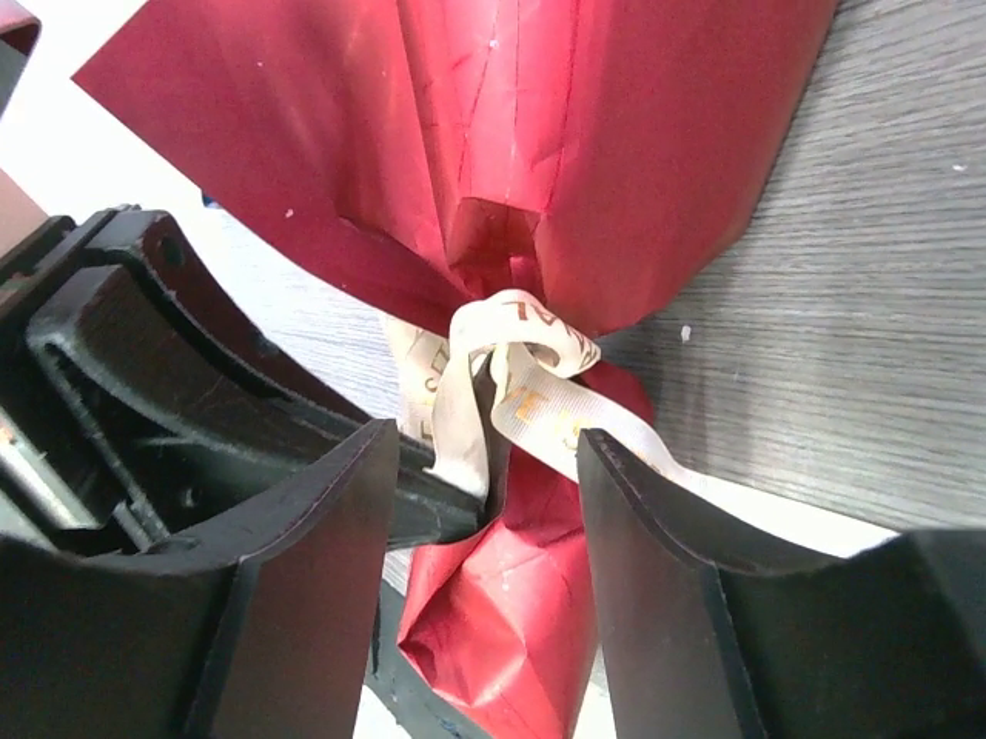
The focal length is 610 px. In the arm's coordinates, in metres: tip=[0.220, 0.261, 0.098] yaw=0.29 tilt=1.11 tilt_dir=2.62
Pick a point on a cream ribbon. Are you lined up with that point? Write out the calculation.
Cream ribbon: at (535, 353)
Spot straight below the gripper: (612, 416)
Error right in the image ≈ -0.011 m
Error up in the image ≈ 0.019 m
Image right, in the arm's axes = (cos(yaw), sin(yaw)) = (cos(0.29), sin(0.29)) = (0.958, 0.286)
Image up, in the arm's axes = (-sin(yaw), cos(yaw)) = (-0.286, 0.958)
Move = error right * image right + error up * image up = -0.011 * (0.958, 0.286) + 0.019 * (-0.286, 0.958) = (-0.016, 0.015) m
Target = tip + move = (0.220, 0.261) + (-0.016, 0.015) = (0.204, 0.276) m
Distance to move = sqrt((-0.016)^2 + 0.015^2) = 0.022 m
Lined up (within 0.02 m)? 0.022 >= 0.02, so no
